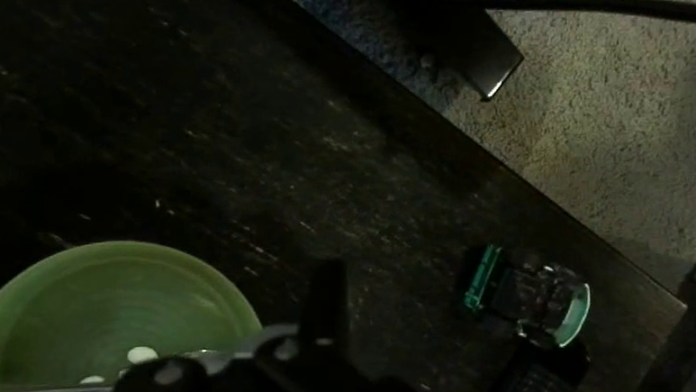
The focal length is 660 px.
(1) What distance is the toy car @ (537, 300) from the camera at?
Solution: 0.467 m.
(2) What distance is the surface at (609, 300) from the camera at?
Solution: 0.528 m.
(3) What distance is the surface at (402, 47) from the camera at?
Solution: 0.868 m.
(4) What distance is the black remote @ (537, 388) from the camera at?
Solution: 0.504 m.
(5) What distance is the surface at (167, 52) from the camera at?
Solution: 0.437 m.
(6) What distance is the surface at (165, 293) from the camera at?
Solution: 0.451 m.
